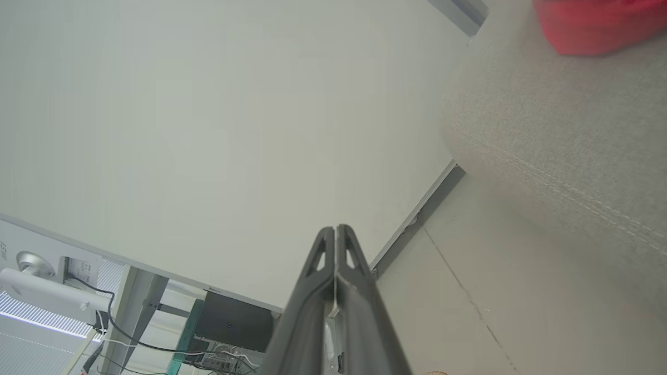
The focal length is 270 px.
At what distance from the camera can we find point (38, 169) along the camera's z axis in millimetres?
627

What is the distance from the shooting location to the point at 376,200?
2.568ft

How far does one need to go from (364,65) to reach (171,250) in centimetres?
70.9

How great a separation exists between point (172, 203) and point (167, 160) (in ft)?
0.386

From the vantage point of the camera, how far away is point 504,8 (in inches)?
13.09

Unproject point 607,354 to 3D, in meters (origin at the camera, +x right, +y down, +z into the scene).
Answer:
(0.380, 0.232, 0.359)

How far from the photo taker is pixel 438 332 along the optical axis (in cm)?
62.9

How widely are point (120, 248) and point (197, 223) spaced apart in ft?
0.759

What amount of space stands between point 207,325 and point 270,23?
143.3 centimetres

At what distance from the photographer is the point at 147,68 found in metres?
0.569

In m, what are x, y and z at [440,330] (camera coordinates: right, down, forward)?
(0.246, 0.332, 0.629)

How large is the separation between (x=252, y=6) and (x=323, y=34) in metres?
0.154

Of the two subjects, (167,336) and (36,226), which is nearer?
(36,226)

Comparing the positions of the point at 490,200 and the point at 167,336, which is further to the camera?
the point at 167,336

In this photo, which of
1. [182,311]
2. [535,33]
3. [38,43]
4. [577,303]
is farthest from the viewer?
[182,311]

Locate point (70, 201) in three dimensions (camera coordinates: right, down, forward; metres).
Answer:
(-0.670, 0.035, 0.670)

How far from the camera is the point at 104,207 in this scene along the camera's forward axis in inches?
26.99

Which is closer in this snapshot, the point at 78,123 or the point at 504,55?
the point at 504,55

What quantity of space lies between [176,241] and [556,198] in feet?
2.711

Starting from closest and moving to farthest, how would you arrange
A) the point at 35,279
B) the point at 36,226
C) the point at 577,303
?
the point at 577,303 → the point at 36,226 → the point at 35,279

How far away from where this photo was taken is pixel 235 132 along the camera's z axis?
2.138ft

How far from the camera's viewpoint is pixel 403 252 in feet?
2.901

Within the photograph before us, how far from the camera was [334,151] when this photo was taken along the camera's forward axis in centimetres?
70.5
